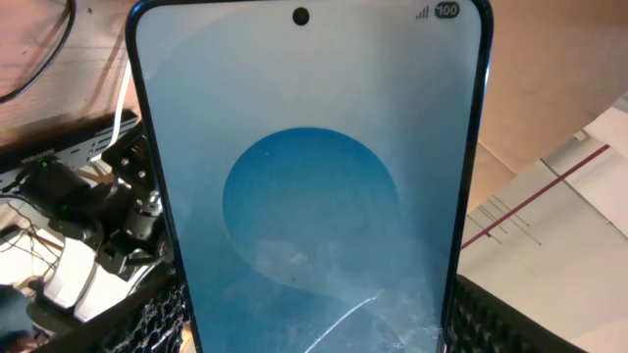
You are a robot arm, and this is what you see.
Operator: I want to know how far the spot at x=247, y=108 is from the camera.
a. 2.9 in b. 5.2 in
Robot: a. 2.9 in
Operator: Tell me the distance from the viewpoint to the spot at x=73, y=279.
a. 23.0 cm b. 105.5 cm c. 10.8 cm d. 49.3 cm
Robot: d. 49.3 cm
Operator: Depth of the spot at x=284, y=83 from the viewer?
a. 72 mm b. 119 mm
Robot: a. 72 mm
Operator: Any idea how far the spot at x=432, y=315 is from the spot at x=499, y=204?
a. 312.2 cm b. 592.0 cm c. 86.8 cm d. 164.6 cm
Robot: a. 312.2 cm
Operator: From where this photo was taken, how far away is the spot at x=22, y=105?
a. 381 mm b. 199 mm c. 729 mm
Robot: a. 381 mm
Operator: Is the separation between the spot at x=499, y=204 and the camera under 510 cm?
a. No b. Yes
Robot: b. Yes
